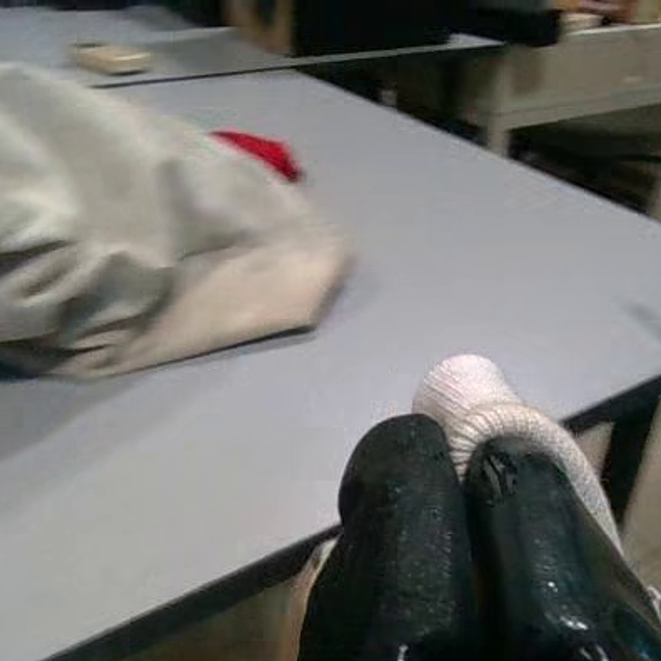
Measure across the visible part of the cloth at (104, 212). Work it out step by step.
Physical span ≈ 13.8 cm
Endpoints: (104, 94), (104, 374)
Span in pixels = 374 - 94 = 280 px
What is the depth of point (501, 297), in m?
0.398
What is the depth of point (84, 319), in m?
0.299
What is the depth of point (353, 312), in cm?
37.7
